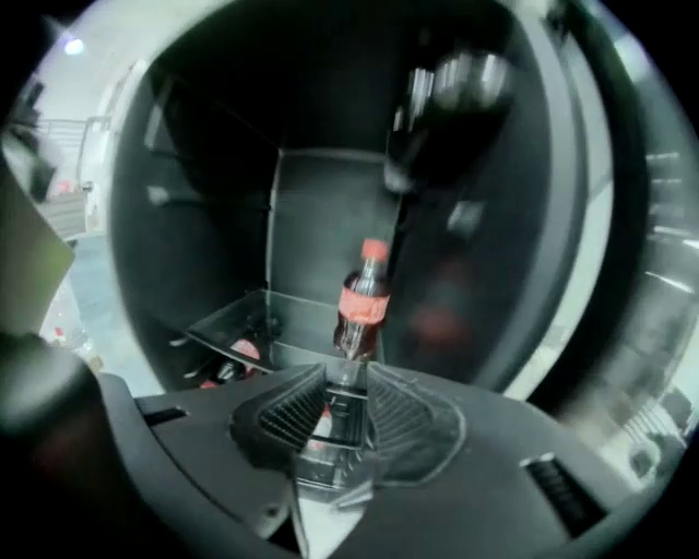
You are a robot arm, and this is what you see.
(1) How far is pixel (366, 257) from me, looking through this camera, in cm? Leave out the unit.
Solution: 18.0
